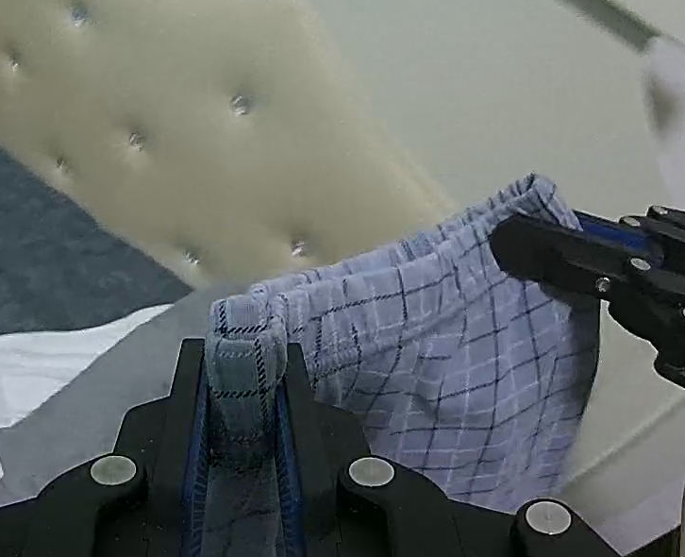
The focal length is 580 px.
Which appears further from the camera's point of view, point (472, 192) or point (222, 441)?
point (472, 192)

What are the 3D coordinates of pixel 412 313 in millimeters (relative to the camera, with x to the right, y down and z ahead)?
(20, 10, 167)

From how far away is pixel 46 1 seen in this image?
1.478 feet

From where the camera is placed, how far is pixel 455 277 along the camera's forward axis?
0.581 feet

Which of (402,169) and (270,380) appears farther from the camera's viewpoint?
(402,169)

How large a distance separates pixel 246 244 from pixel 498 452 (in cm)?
36.1

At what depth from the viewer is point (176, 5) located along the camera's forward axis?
41.0 centimetres

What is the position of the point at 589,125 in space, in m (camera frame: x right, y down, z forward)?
(0.172, -0.097, 0.359)

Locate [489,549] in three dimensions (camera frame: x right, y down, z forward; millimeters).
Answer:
(22, 38, 73)

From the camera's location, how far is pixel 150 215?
1.803 feet

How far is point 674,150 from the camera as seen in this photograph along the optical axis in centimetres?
42.5

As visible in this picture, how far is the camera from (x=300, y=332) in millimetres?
144

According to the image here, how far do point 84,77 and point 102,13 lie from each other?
0.238ft

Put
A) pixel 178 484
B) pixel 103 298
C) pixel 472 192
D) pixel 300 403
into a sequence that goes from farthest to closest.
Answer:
pixel 103 298 → pixel 472 192 → pixel 300 403 → pixel 178 484

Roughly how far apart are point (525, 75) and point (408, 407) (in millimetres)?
272

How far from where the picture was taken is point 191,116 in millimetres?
464

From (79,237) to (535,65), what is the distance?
0.475 m

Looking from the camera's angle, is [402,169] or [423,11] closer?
[423,11]

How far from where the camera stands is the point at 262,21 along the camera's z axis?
0.396 metres

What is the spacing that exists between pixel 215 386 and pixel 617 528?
768 mm

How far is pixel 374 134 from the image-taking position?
0.418 meters

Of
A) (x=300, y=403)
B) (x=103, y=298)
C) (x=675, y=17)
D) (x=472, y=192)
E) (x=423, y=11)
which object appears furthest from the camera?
(x=103, y=298)

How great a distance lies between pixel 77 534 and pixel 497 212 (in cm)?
15.9
